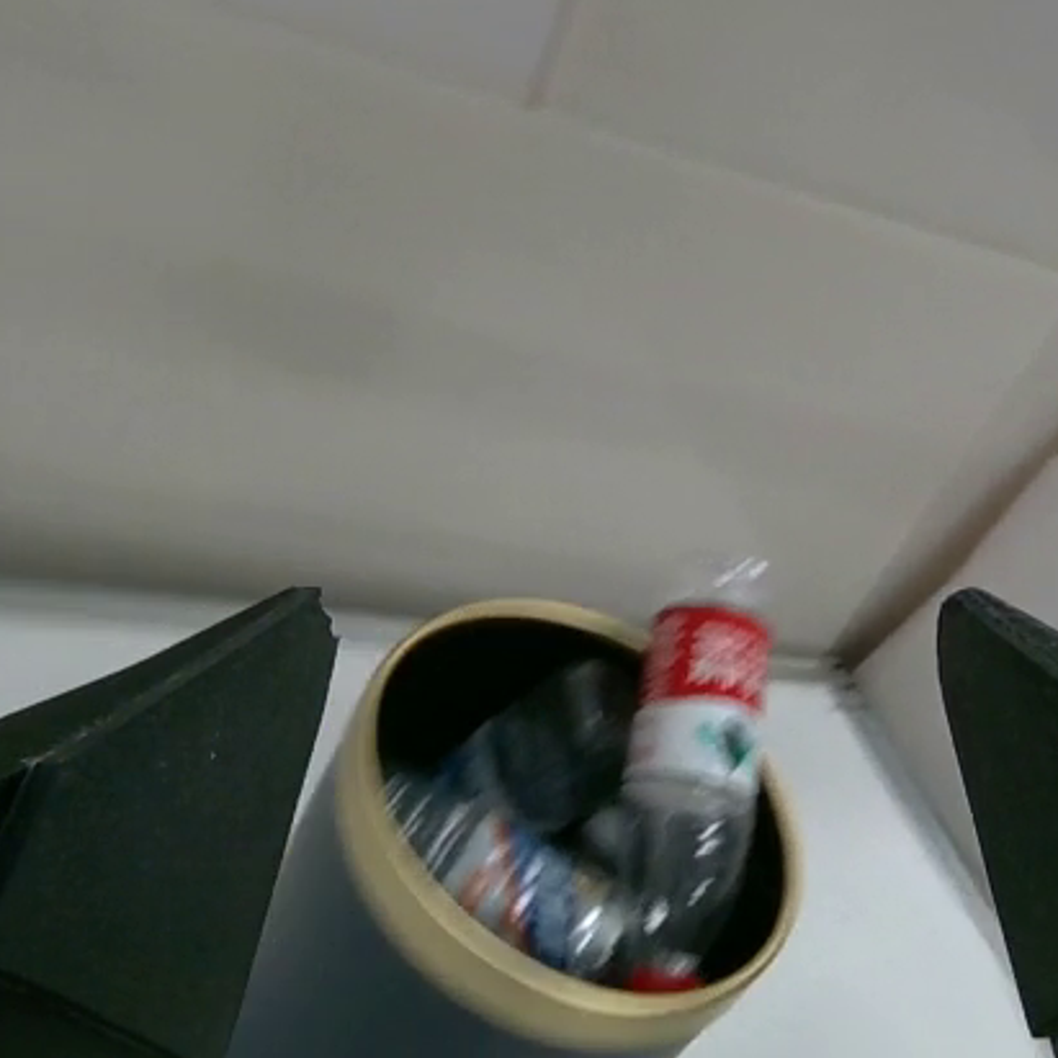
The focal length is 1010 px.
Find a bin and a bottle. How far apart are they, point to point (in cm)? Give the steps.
Bin: at (382, 997), depth ≈ 39.7 cm
Bottle: at (696, 752), depth ≈ 47.0 cm
Difference across the image ≈ 14.9 cm
Depth difference = 47.0 - 39.7 = 7.3 cm
Distance = sqrt(difference across the image^2 + depth difference^2) = sqrt(14.9^2 + 7.3^2) = 16.6 cm
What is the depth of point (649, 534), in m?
0.92
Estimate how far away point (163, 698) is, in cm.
10.2
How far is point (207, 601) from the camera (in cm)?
76.9
